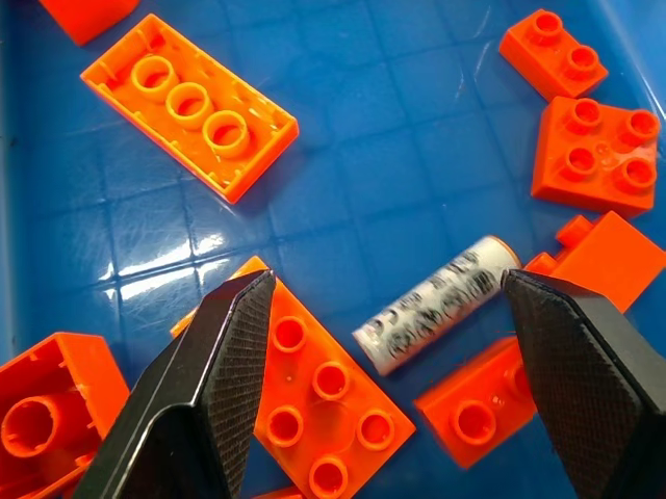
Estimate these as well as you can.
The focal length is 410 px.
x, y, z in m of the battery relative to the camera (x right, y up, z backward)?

(0.030, -0.015, -0.112)

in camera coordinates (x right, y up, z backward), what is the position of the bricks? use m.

(-0.004, -0.038, -0.106)

